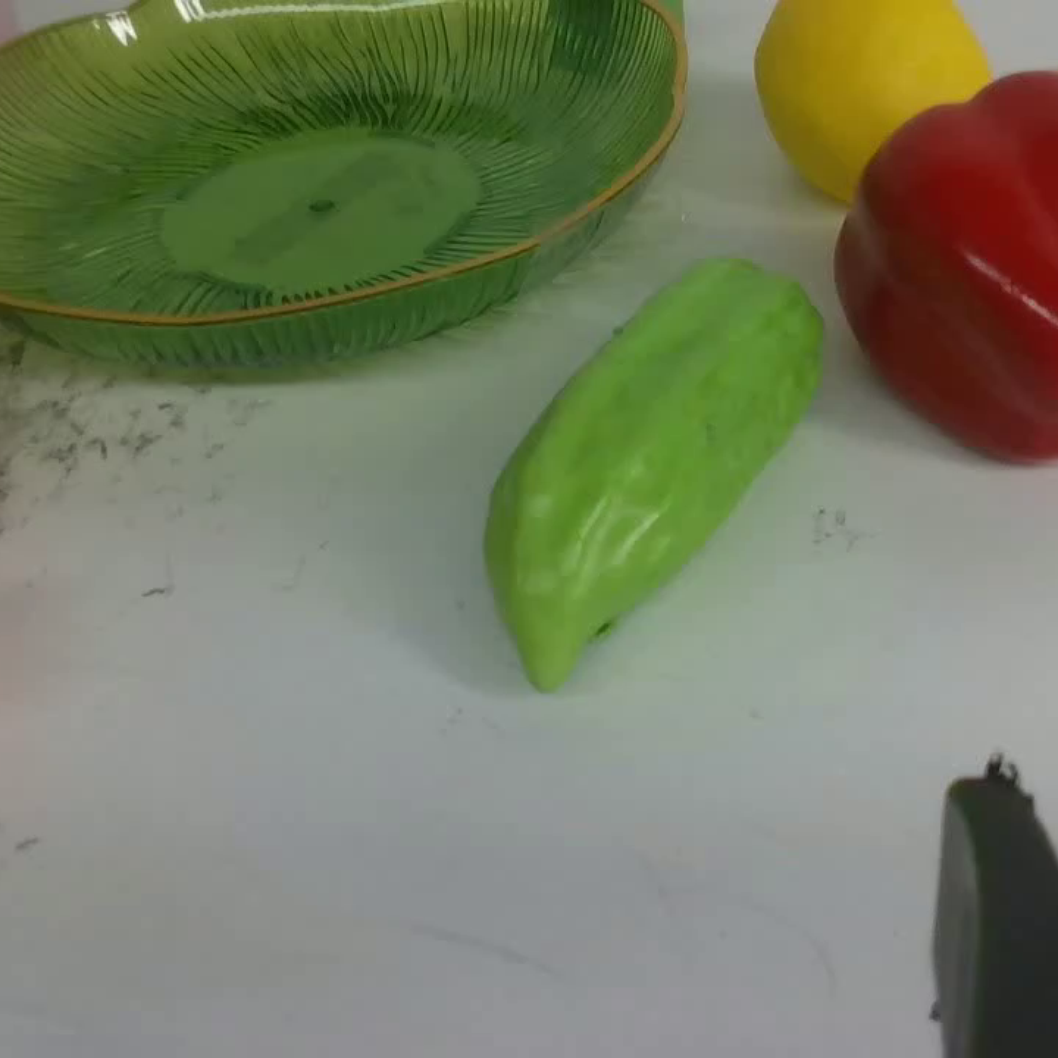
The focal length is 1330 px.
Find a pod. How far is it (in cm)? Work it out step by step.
Pixel: (647, 457)
Edge pixels: (563, 388), (715, 531)
Apparent span = sqrt((715 - 563)**2 + (531 - 388)**2) = 209 px
Real span ~ 4.5 cm
Distance = focal length * real span / apparent span = 1330 * 4.5 / 209 = 28.6 cm
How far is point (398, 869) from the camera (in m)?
0.255
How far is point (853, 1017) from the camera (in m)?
0.225
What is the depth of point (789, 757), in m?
0.265
